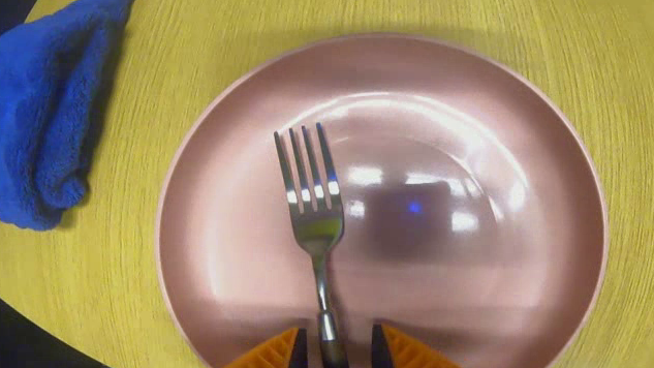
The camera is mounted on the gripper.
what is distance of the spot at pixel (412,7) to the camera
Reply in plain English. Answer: It's 16.2 centimetres away.
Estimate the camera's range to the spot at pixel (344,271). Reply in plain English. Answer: Looks like 14.5 centimetres.
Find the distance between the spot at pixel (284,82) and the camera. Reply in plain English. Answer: Maybe 14.5 centimetres.
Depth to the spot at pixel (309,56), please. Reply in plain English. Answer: The depth is 13.8 centimetres.
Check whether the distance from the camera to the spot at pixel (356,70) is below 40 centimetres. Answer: yes
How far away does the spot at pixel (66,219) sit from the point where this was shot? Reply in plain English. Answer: 18.5 centimetres or so.
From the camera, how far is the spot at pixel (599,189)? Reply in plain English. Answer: Close to 11.1 centimetres.
